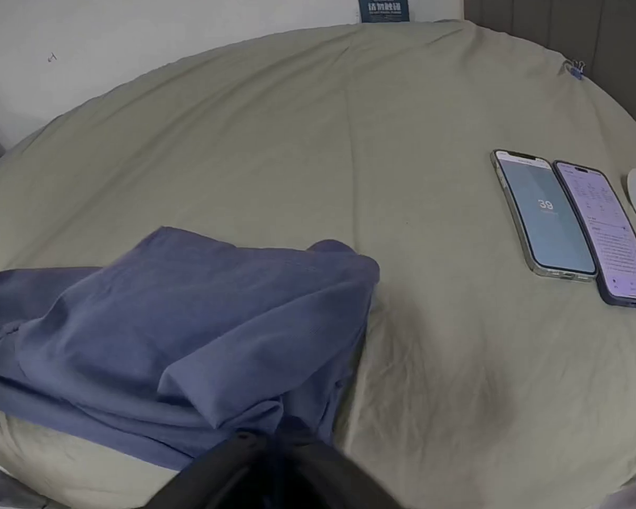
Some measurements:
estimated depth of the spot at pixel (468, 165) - 26.2 cm
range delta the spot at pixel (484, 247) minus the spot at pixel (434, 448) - 7.6 cm
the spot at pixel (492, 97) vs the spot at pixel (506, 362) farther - the spot at pixel (492, 97)
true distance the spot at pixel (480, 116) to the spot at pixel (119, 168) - 46.9 cm
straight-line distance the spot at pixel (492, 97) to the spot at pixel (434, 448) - 42.2 cm
